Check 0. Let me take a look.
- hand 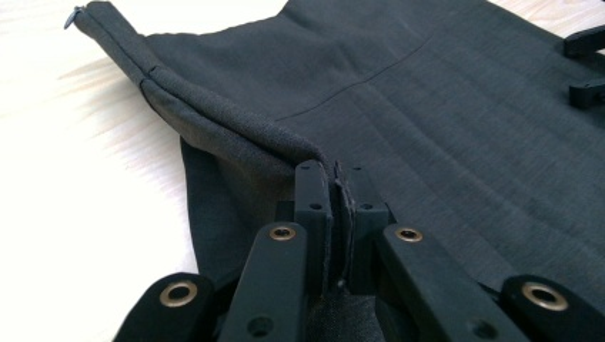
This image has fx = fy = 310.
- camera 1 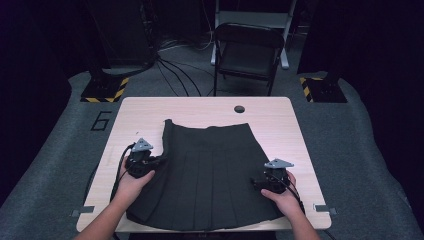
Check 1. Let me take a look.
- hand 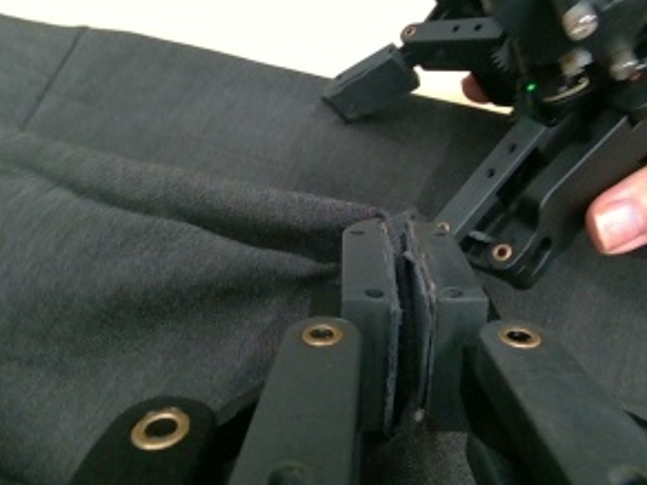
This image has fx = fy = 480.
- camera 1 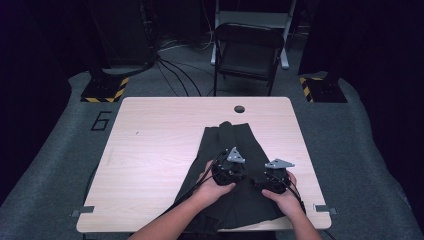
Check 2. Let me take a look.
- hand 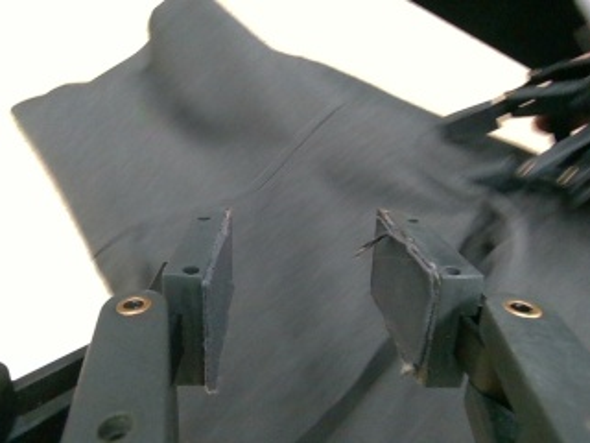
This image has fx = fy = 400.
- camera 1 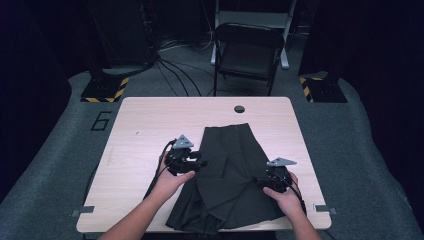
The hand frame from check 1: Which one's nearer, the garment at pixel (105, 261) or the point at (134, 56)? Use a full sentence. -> Weighing the garment at pixel (105, 261) against the point at (134, 56) for camera distance, the nearer is the garment at pixel (105, 261).
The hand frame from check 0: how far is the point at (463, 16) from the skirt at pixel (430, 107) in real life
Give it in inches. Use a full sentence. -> Measured point to point, the skirt at pixel (430, 107) and the point at (463, 16) are 6.3 inches apart.
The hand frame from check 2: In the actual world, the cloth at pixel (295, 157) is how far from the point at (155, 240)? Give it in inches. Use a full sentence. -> The vector from the cloth at pixel (295, 157) to the point at (155, 240) has a length of 4.4 inches.
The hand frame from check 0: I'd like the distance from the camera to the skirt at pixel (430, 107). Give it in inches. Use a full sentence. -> The skirt at pixel (430, 107) appears at a camera distance of 10.3 inches.
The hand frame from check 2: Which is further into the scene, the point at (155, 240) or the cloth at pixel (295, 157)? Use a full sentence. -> Comparing the point at (155, 240) with the cloth at pixel (295, 157), the object at greater depth is the cloth at pixel (295, 157).
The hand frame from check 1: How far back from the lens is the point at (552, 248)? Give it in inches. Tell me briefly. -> The point at (552, 248) sits 5.7 inches from the camera.
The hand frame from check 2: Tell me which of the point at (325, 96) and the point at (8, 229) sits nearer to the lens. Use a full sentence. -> Weighing the point at (325, 96) against the point at (8, 229) for camera distance, the nearer is the point at (8, 229).
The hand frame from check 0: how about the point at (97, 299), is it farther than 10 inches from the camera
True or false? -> false
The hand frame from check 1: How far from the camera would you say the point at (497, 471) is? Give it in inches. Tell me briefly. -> The point at (497, 471) sits 2.7 inches from the camera.
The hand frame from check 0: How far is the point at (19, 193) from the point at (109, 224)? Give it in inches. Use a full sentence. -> distance from the point at (19, 193) to the point at (109, 224) is roughly 2.4 inches
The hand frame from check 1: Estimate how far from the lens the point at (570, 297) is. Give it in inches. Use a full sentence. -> Along the camera's viewing axis, the point at (570, 297) is 7.5 inches out.
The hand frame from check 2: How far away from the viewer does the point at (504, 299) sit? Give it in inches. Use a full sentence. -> From where the picture was taken, the point at (504, 299) is about 2.8 inches away.
